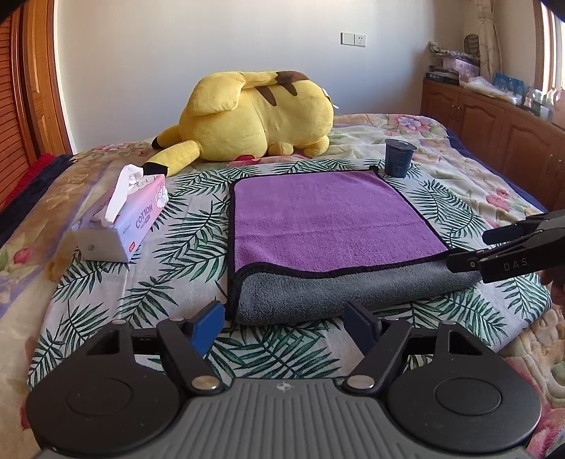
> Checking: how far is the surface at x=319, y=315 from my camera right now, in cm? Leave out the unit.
21.6
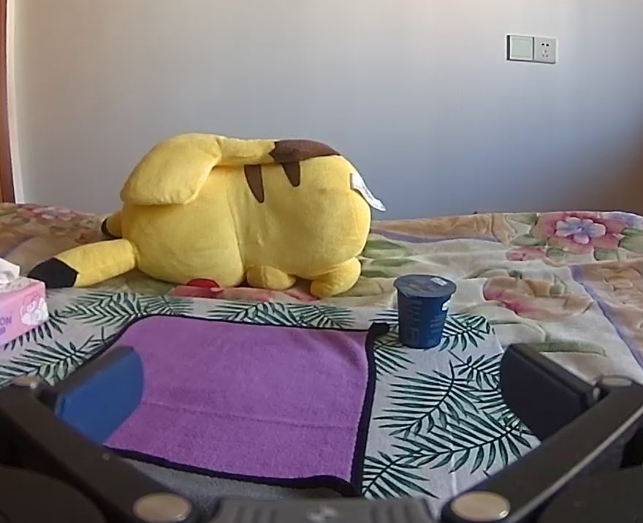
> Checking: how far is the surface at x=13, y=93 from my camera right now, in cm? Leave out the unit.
175.3
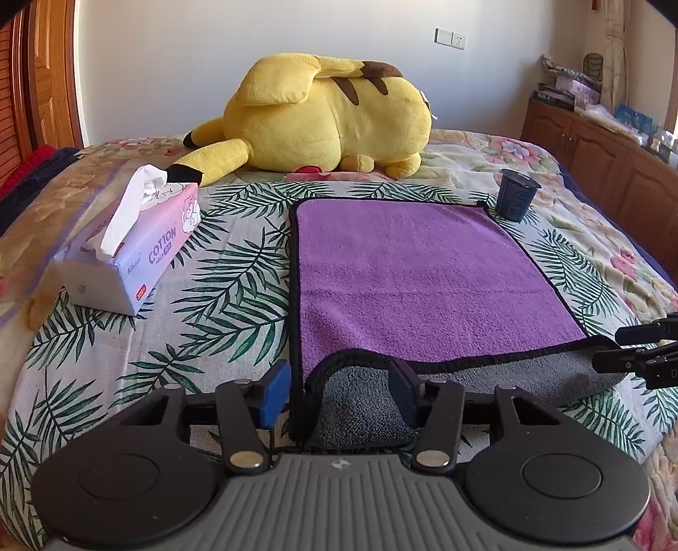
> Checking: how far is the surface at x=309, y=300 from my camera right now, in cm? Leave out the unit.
24.1
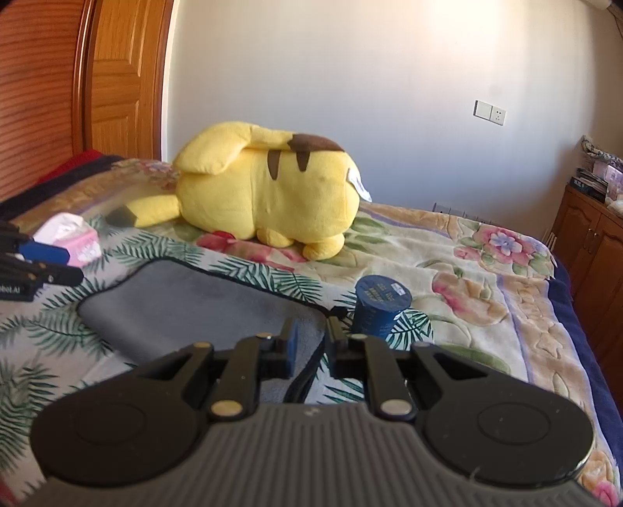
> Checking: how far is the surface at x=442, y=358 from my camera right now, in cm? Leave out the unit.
7.7
